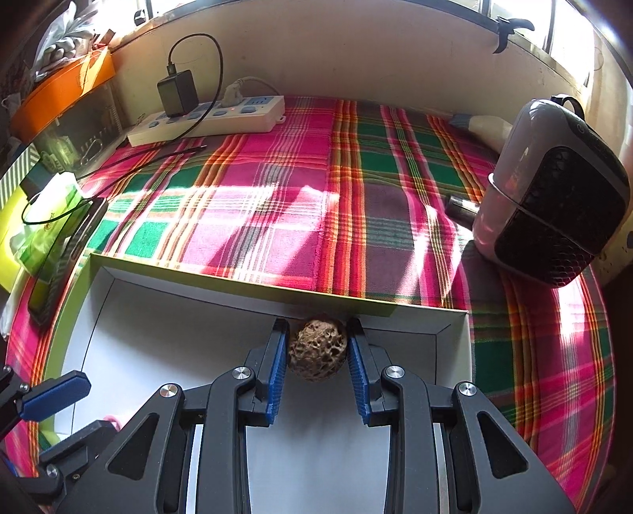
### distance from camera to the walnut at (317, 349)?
about 9.9 cm

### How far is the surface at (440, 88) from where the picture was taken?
about 27.0 cm

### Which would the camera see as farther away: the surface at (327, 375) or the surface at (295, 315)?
the surface at (295, 315)

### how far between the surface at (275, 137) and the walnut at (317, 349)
about 24.1 cm

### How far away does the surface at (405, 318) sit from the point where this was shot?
about 11.3 cm

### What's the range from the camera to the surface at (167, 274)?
about 11.7 cm

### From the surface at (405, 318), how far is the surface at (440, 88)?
about 37.5 cm

